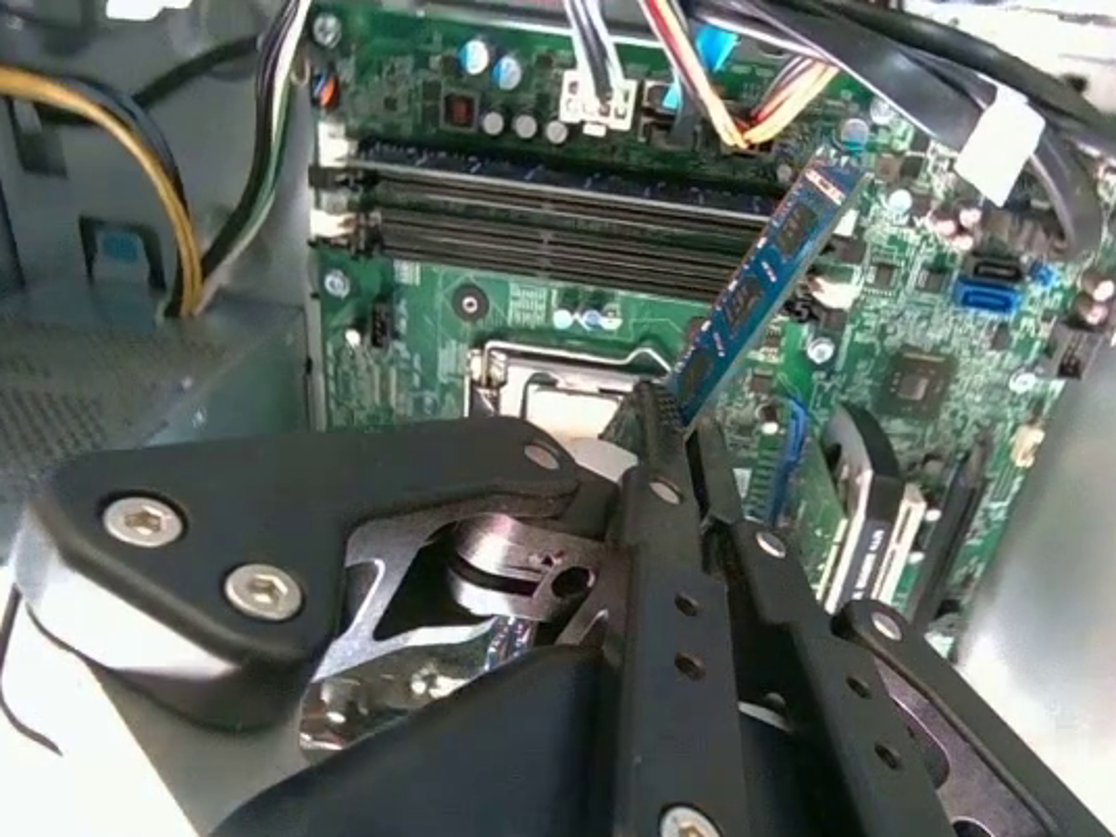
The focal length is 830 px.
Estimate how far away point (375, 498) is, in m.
0.093
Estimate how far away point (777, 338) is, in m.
0.265
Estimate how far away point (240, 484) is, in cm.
8.4
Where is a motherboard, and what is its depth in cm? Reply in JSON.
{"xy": [527, 244], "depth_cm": 25.0}
